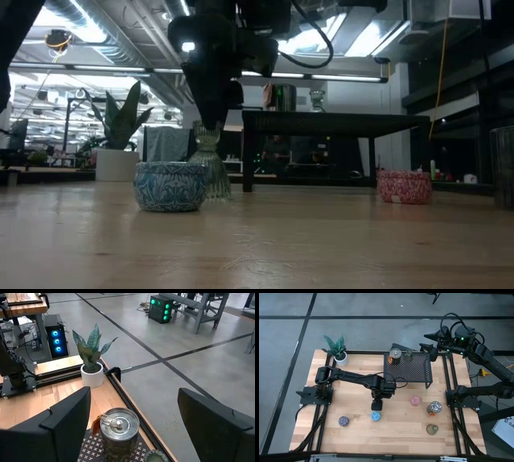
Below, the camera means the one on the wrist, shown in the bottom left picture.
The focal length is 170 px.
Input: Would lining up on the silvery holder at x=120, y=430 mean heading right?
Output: no
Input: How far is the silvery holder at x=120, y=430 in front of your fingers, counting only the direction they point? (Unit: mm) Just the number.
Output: 163
